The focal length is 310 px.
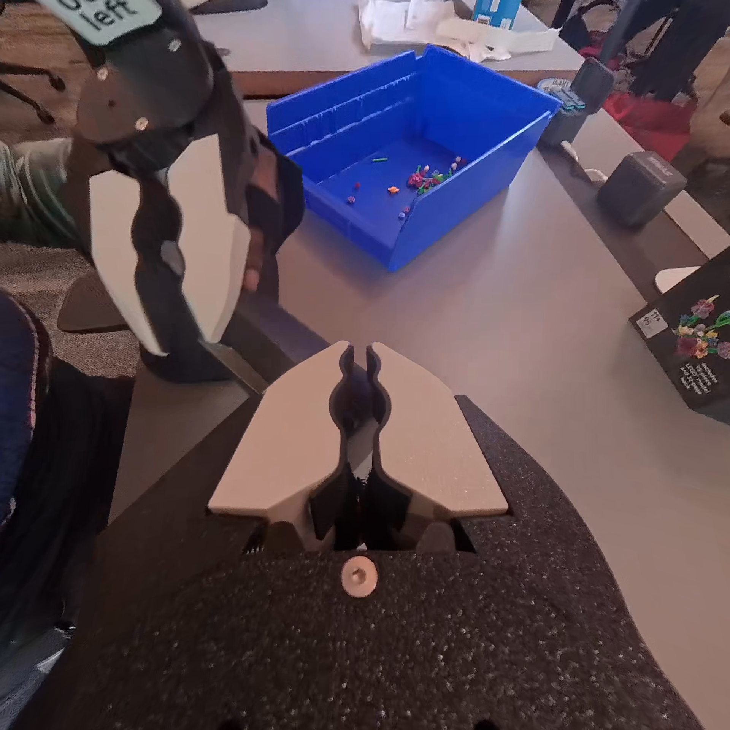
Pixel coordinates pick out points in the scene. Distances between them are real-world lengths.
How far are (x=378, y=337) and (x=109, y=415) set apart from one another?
0.271 meters

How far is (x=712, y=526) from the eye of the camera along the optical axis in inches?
9.96

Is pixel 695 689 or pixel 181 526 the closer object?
pixel 181 526

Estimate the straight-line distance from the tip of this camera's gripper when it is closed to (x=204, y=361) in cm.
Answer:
20.0

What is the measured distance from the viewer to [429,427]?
0.278ft

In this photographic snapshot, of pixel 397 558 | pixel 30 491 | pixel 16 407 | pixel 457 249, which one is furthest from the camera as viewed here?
pixel 457 249

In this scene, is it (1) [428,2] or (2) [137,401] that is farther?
(1) [428,2]

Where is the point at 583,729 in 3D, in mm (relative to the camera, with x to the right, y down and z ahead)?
(26, 44, 37)

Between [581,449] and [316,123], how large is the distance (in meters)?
0.461

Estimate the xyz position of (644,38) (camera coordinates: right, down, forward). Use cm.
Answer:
(217.8, -254.9, 238.9)

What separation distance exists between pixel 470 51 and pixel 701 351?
2.075 ft

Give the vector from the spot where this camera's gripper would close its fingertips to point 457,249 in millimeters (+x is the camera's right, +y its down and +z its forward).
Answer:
(119, -139, 244)

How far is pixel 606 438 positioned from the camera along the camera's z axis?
0.930ft

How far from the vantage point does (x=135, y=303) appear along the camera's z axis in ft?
0.441

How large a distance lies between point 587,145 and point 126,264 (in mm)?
698

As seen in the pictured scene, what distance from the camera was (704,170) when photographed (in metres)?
1.773

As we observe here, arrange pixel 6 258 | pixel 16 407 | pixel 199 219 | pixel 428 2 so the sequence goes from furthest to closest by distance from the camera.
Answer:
pixel 6 258
pixel 428 2
pixel 16 407
pixel 199 219

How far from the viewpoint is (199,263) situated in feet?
0.427

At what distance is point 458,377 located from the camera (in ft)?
1.001

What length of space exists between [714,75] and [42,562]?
14.042 feet

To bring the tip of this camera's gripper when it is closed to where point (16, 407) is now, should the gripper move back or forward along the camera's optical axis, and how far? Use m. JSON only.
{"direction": "forward", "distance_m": 0.044}

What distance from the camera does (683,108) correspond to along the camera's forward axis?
1579mm

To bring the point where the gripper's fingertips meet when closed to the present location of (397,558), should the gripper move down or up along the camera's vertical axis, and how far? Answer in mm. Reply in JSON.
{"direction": "down", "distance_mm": 41}

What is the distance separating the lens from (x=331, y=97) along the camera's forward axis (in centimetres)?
37.1

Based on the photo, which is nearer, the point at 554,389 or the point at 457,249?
the point at 554,389

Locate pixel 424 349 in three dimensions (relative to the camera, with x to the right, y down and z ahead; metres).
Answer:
(0.062, -0.016, 0.318)

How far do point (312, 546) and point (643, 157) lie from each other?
23.26 inches
